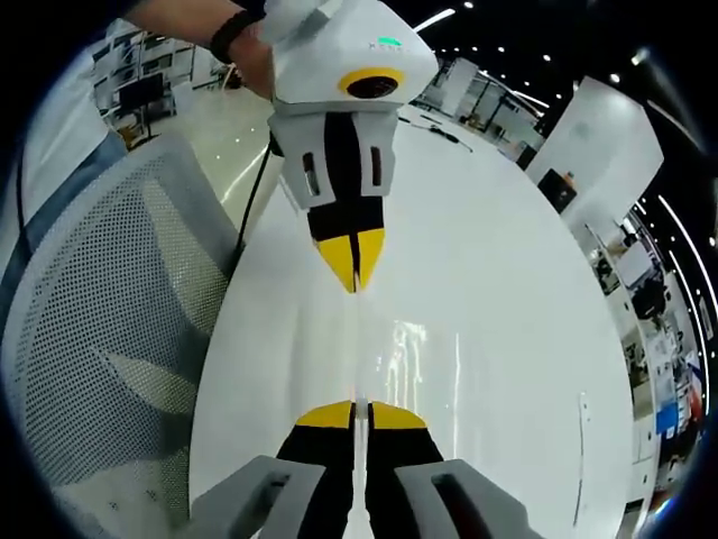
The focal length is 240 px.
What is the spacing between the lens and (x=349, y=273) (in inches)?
6.52

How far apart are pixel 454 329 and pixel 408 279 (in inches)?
3.41

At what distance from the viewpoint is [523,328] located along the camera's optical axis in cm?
31.5

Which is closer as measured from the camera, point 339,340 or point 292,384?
point 292,384

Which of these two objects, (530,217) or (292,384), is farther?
(530,217)

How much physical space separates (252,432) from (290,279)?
0.524ft

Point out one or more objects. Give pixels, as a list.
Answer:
- pale band [361, 365]

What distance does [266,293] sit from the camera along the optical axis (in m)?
0.230

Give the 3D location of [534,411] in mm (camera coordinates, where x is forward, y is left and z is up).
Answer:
(235, -248, -178)

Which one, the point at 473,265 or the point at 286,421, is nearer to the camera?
the point at 286,421

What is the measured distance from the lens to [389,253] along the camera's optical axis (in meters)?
0.313

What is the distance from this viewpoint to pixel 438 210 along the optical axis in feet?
1.374

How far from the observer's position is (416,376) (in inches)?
8.93

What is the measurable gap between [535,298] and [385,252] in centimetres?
32.4

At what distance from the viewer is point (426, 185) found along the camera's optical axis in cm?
46.5

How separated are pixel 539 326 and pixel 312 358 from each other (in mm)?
383

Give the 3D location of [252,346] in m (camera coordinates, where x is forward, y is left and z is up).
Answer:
(0.197, 0.098, -0.055)

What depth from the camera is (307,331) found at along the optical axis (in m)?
0.222
